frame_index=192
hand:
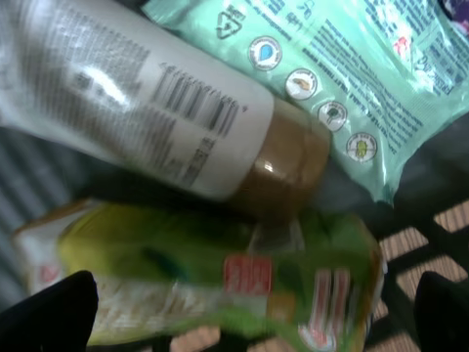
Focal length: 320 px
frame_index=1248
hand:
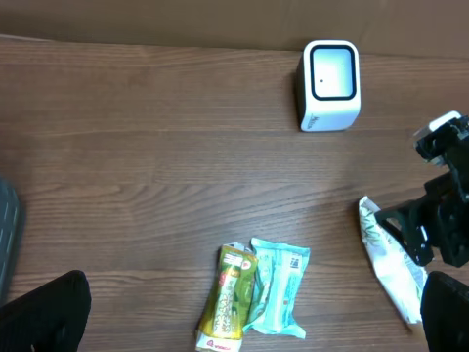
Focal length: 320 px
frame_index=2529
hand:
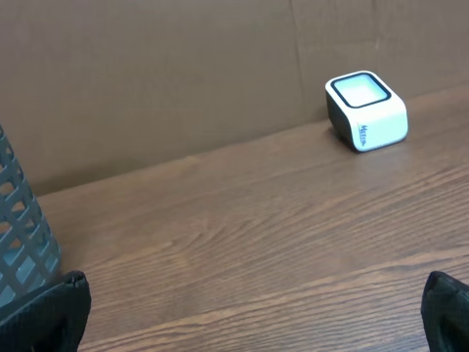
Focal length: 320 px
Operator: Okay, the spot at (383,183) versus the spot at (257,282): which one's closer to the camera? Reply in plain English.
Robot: The spot at (257,282).
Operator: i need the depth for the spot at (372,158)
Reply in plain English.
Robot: The camera is 45.7 cm from the spot at (372,158).
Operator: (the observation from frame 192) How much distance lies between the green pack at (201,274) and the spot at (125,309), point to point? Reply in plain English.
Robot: It's about 3.0 cm.
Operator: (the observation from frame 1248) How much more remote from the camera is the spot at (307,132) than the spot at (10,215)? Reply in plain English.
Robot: Around 11.7 cm, I think.
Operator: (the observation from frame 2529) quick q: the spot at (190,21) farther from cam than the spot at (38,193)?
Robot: nope
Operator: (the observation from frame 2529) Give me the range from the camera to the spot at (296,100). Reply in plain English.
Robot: It's about 60.8 cm away.
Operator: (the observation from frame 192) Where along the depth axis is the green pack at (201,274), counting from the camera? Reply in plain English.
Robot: The depth is 11.6 cm.
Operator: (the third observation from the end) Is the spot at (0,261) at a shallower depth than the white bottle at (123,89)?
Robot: nope
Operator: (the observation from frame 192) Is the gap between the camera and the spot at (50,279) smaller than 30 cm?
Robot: yep
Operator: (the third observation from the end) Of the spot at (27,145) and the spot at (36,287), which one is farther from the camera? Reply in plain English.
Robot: I'd go with the spot at (27,145).
